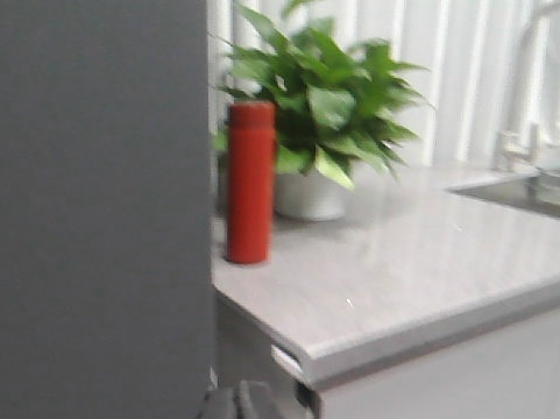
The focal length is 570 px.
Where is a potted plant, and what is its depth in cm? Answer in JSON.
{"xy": [321, 105], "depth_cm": 95.6}
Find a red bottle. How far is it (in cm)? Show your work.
Position in the image: (250, 179)
Opposite edges: (227, 182), (273, 183)
Apparent size = √((273 - 227)² + (183 - 182)²) = 46 px
True size ≈ 7.0 cm
Depth = focal length × true size / apparent size = 570 × 7.0 / 46 = 86.7 cm
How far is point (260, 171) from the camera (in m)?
0.843
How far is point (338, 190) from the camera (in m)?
1.104
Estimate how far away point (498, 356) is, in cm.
82.8
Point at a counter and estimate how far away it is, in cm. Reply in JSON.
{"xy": [410, 279], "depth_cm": 83.9}
